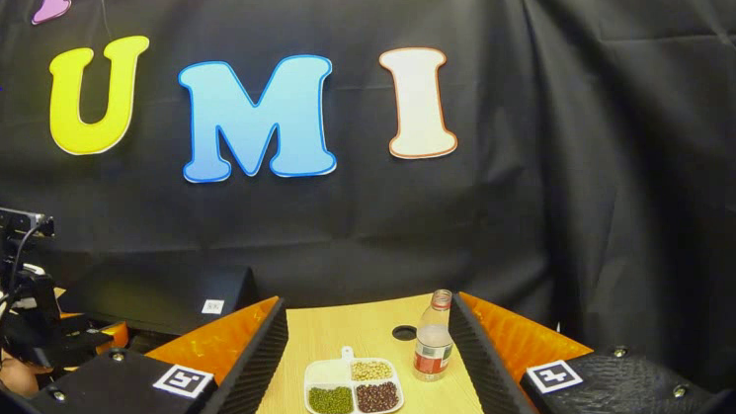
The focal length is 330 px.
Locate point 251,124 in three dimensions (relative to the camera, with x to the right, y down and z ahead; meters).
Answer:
(-0.250, -0.196, 0.624)

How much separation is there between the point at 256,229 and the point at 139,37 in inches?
23.38

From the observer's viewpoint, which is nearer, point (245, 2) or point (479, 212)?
point (245, 2)

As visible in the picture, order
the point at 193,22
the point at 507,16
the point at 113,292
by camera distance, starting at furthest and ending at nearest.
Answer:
the point at 507,16 > the point at 193,22 > the point at 113,292

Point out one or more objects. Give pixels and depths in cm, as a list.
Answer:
- plastic bottle (432, 350): 42.7 cm
- oven (154, 295): 40.5 cm

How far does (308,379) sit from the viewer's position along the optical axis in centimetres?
45.1

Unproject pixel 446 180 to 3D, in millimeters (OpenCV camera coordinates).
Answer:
(191, -71, 757)

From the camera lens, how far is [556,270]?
80.7cm

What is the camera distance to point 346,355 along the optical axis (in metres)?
0.52

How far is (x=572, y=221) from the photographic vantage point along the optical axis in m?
0.72

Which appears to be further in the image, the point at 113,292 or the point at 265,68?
the point at 265,68

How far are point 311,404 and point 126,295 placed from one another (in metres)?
0.35

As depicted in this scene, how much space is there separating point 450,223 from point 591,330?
555 millimetres

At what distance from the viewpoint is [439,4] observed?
2.251 feet

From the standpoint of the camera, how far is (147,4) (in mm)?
466

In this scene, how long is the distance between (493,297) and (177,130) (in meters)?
0.92

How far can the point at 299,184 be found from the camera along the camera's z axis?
677 mm

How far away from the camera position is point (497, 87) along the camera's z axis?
76.4 cm
